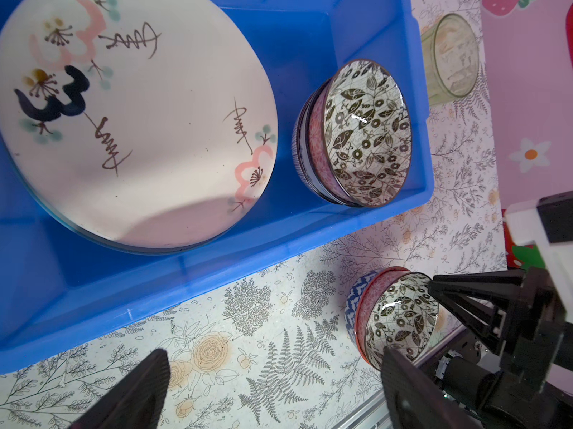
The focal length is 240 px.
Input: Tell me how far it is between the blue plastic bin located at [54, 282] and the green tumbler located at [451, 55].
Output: 43.6 centimeters.
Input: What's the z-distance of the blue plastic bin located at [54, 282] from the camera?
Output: 18.1 centimeters.
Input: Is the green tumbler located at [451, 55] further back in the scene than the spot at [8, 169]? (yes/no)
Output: Yes.
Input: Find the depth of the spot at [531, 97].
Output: 48.3 centimeters.
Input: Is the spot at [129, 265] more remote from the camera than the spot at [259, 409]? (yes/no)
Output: No.
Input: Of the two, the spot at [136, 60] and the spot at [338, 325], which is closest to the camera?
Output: The spot at [136, 60].
